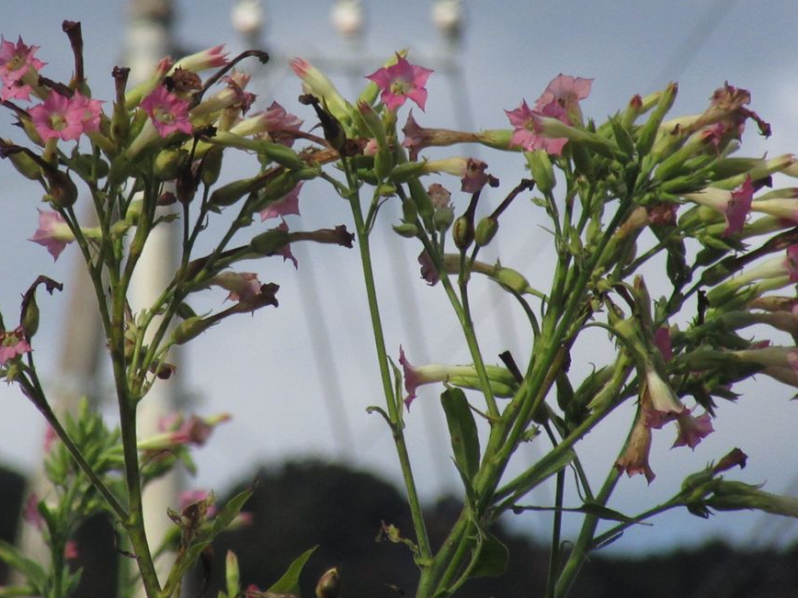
The overall length of the drooping flower @ (450, 376) works out to 0.05 metres.
